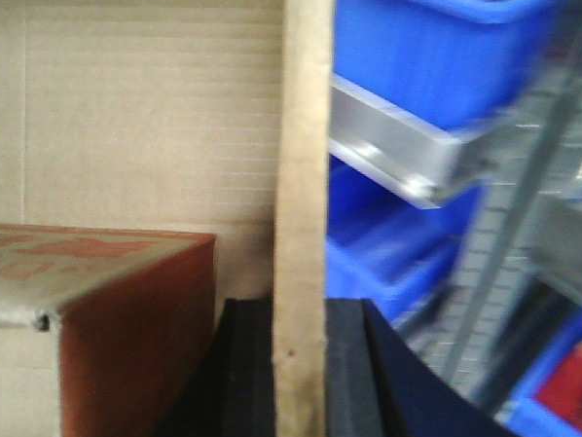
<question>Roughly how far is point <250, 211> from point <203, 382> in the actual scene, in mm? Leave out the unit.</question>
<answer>168</answer>
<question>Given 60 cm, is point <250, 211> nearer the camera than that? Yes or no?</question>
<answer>Yes</answer>
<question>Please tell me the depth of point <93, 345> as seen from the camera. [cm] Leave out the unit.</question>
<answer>13.1</answer>
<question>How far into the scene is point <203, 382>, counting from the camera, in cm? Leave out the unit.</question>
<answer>8.5</answer>
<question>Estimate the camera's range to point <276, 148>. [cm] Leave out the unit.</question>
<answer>24.3</answer>
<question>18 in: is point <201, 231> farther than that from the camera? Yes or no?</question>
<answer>No</answer>
